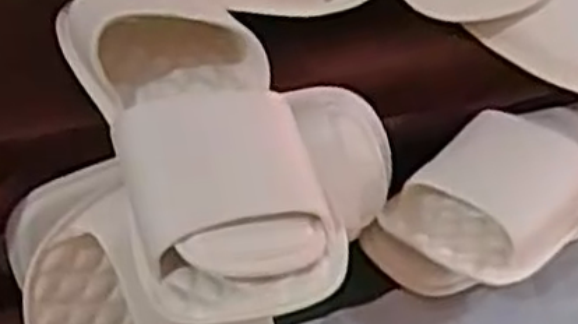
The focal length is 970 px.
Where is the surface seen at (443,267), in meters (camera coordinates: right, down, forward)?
(0.090, 0.062, 0.578)

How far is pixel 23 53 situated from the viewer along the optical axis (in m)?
0.653

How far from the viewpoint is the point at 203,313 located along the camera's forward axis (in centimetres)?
42.9

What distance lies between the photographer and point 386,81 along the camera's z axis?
2.027ft

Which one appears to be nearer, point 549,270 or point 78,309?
point 78,309

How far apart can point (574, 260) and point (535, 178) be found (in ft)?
0.220

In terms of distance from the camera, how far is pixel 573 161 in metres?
0.588

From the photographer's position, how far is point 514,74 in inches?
24.47

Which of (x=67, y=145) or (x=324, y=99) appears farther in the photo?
(x=324, y=99)

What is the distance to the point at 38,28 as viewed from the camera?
24.52 inches

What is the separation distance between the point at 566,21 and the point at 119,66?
0.276m

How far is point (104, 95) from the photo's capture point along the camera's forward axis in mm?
493

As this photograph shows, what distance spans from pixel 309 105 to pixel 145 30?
11.0cm

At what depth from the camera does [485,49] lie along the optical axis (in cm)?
61.3

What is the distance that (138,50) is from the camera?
0.531 m

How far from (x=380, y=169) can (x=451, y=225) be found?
2.17 inches

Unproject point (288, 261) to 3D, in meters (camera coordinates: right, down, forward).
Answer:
(0.000, 0.046, 0.445)

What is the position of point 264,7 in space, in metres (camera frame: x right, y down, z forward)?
(-0.015, -0.093, 0.582)

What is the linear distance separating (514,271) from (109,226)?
235 millimetres

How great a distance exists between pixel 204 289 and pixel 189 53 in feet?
0.494

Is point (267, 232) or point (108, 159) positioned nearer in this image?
point (267, 232)

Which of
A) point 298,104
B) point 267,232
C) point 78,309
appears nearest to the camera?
point 267,232

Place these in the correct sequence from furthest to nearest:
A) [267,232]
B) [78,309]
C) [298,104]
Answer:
[298,104] → [78,309] → [267,232]
